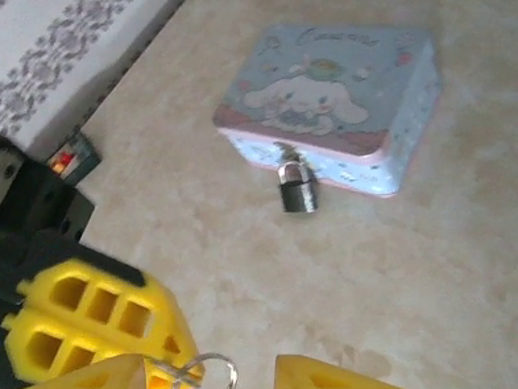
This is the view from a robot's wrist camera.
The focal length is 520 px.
Operator: Is the gripper to the right or left of the pale blue cartoon tin at (343,96) in the image?
Robot: Left.
Operator: Along the horizontal axis, is the end effector right of the tiny dark padlock? Answer yes or no.
Robot: No.
Operator: Will moving the gripper forward by 20cm overshoot the tiny dark padlock at the fingertips? Answer yes or no.
Robot: No.
Operator: The tiny dark padlock won't move. To reach it, does the pale blue cartoon tin at (343,96) go up or down in the image?
Robot: Down.
Operator: Does moving the gripper forward 20cm result in the fingertips stopping short of the pale blue cartoon tin at (343,96)? Answer yes or no.
Robot: Yes.
